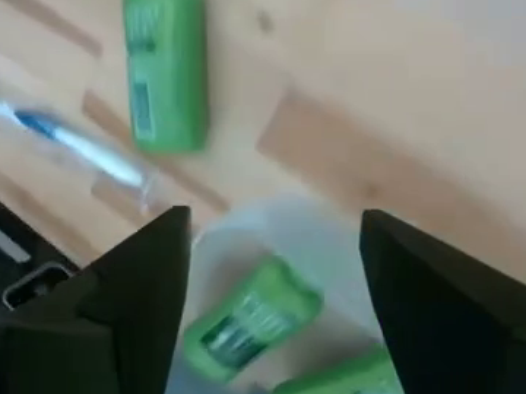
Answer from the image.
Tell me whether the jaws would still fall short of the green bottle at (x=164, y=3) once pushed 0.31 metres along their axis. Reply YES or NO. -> NO
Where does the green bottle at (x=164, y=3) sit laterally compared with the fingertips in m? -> For the fingers to line up with the green bottle at (x=164, y=3), the hand should shift 0.041 metres left.
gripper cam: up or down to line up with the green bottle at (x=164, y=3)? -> To aim directly at the green bottle at (x=164, y=3), the end effector must shift, in its own camera frame, up.
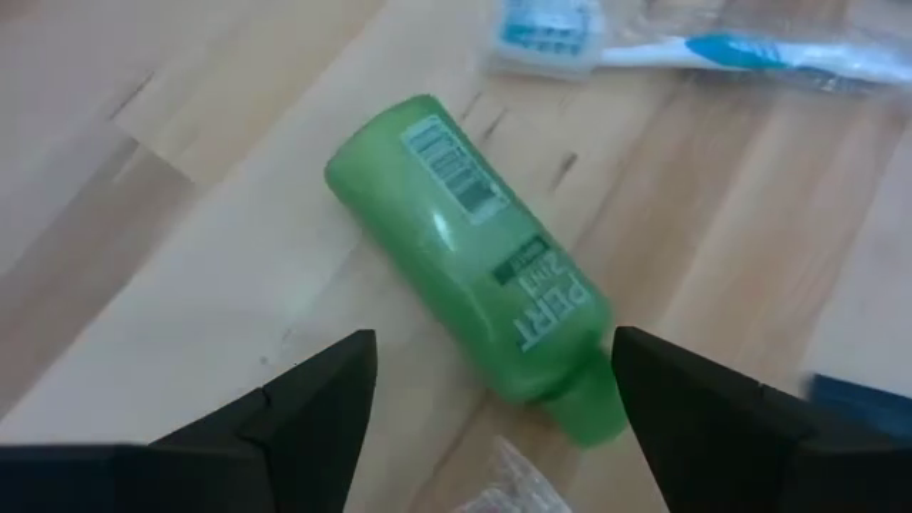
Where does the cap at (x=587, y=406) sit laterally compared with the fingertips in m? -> For the fingers to line up with the cap at (x=587, y=406), the hand should shift 0.022 metres right.
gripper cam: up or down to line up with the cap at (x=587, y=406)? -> To aim directly at the cap at (x=587, y=406), the end effector must shift, in its own camera frame, down.
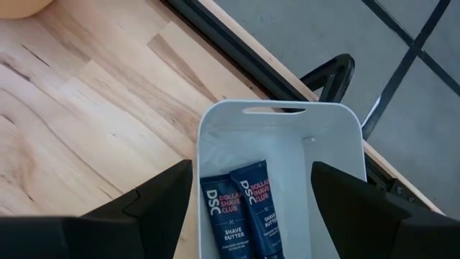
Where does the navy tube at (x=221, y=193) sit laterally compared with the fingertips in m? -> For the fingers to line up with the navy tube at (x=221, y=193), the hand should shift 0.020 metres left.
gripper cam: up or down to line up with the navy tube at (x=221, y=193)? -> To aim directly at the navy tube at (x=221, y=193), the end effector must shift, in its own camera frame, down.
